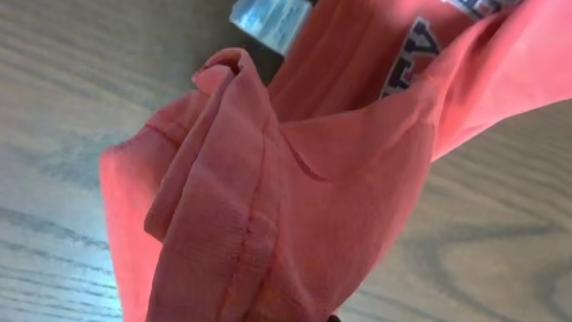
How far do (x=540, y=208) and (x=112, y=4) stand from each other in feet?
0.966

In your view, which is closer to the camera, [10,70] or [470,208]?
[10,70]

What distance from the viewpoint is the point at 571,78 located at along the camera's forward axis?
273mm

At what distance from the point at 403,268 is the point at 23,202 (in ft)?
0.736

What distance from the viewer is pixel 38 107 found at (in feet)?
0.783

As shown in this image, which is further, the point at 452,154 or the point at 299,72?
the point at 452,154

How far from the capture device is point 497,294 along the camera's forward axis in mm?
288

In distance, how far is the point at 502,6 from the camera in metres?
0.259

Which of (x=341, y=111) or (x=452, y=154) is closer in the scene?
(x=341, y=111)

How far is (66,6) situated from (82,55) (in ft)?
0.086

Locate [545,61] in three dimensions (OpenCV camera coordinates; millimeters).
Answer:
(162, -62, 265)

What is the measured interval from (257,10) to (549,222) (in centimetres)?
23.9

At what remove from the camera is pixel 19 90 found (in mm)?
237

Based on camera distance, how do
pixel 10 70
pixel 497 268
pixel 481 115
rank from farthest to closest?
pixel 497 268, pixel 481 115, pixel 10 70

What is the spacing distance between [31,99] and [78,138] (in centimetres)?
3.0

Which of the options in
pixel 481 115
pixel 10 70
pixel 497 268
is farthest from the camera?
pixel 497 268

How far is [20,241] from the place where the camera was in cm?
24.1

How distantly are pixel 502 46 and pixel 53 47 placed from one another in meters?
0.250

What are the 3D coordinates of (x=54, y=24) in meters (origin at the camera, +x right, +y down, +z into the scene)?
(-0.120, -0.070, 0.237)

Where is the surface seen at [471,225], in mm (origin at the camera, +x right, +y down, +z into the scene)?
(124, 43, 282)

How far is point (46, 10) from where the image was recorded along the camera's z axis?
0.775 ft

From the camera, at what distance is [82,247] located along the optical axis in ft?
0.808

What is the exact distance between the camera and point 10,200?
23.9 centimetres
